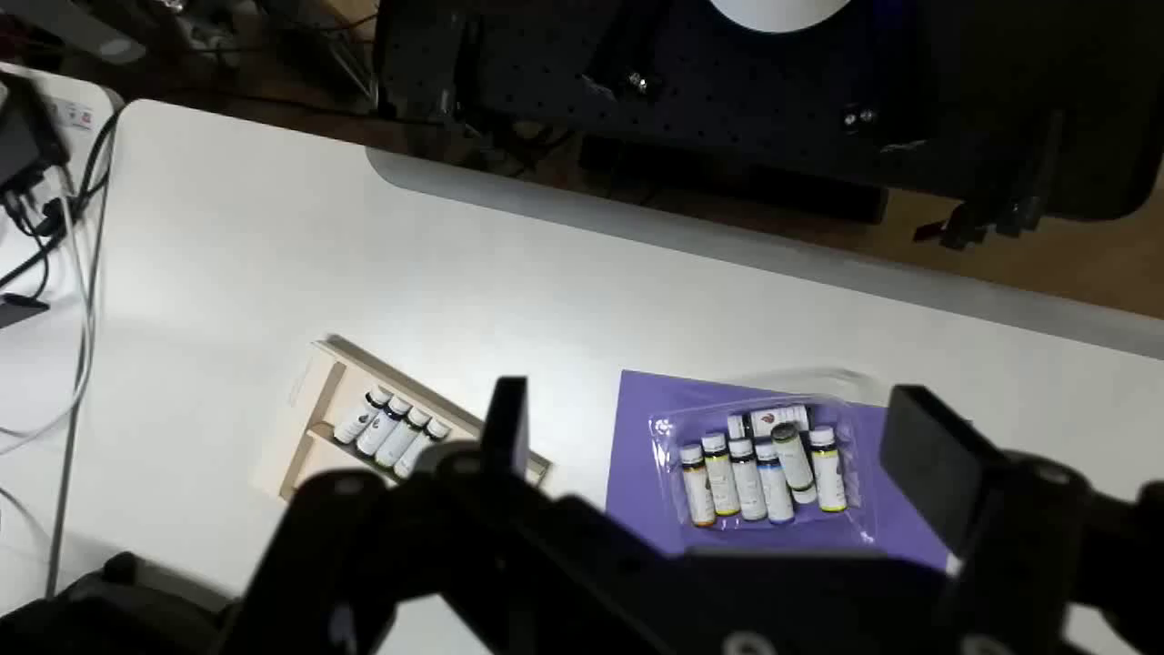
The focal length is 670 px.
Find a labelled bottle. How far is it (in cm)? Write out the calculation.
Location: (397, 406)
Edges: (360, 452), (403, 399)
Size in pixels = √((403 - 360)² + (452 - 399)²) = 68 px
Real size ≈ 7.6 cm
Distance from the camera = focal length × real size / size in pixels = 670 × 7.6 / 68 = 74.9 cm
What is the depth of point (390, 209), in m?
0.702
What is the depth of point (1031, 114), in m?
0.570
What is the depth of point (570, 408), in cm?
68.5
